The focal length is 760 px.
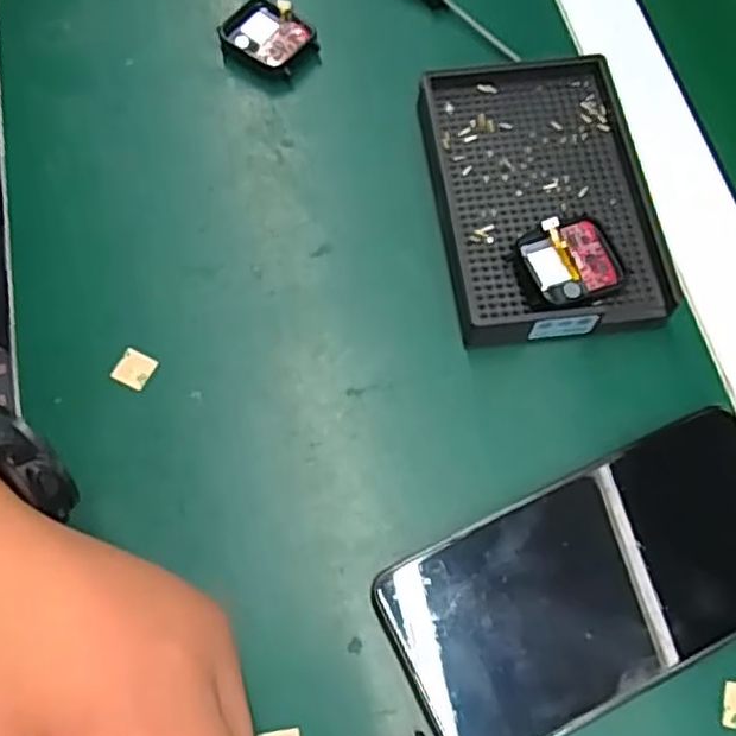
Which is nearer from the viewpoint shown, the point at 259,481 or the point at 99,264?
the point at 259,481

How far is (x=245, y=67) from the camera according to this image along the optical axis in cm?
39.3

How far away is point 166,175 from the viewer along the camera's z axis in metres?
0.368

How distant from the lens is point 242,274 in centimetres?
35.0

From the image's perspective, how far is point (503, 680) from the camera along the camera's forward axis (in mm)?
277

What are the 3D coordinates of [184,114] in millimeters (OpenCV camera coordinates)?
(-93, -128, 382)

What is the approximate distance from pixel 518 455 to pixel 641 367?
2.67 inches

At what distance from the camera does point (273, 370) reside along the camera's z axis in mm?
333

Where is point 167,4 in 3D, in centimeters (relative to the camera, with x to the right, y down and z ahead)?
(-10.9, -19.8, 41.1)

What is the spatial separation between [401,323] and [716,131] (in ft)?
2.616

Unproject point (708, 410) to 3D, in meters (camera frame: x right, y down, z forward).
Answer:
(0.137, 0.017, 0.315)

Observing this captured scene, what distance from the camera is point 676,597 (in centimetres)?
28.8

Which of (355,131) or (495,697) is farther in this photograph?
(355,131)

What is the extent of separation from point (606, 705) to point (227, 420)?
7.12 inches

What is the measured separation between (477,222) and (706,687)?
20.8 centimetres

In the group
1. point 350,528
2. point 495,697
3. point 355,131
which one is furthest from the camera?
point 355,131

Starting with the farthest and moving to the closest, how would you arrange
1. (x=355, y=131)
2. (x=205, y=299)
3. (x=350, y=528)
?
(x=355, y=131) > (x=205, y=299) > (x=350, y=528)

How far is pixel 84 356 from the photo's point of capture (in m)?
0.330

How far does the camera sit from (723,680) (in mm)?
289

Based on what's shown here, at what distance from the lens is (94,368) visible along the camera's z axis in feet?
1.079

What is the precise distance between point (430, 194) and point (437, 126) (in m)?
0.034

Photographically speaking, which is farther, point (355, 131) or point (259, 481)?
point (355, 131)

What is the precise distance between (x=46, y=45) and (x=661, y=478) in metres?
0.371
